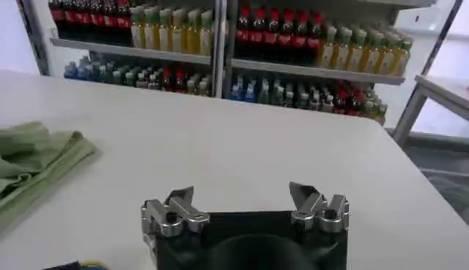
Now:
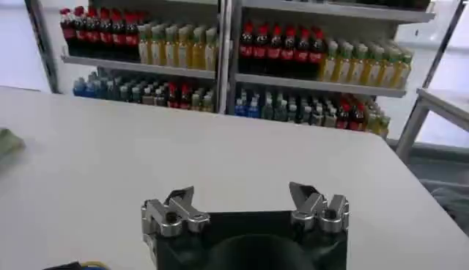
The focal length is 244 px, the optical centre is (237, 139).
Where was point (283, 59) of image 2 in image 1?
[280, 44]
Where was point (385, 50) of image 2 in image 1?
[385, 36]
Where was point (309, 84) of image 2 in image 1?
[306, 70]
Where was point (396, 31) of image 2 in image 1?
[397, 17]
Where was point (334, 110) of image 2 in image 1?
[331, 97]
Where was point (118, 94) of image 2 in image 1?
[111, 79]
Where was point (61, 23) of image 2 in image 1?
[49, 4]
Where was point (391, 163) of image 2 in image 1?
[388, 150]
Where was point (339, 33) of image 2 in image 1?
[338, 18]
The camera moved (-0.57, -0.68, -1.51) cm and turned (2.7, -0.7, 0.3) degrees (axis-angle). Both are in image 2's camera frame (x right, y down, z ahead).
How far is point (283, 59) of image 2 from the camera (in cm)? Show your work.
Same point in image 1: (280, 44)
Lens distortion: small
With the camera's turn undone = (280, 44) rotated by (-2.7, 0.7, -0.3) degrees = (282, 57)
Shift in y = 57 − 59 = -2 px, too small to triangulate
Depth ≈ 125.2 cm
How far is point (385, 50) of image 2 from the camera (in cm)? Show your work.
Same point in image 1: (385, 36)
Lens distortion: small
With the camera's turn undone = (385, 36) rotated by (-2.7, 0.7, -0.3) degrees = (386, 48)
Shift in y = 48 − 50 = -2 px, too small to triangulate
Depth ≈ 119.5 cm
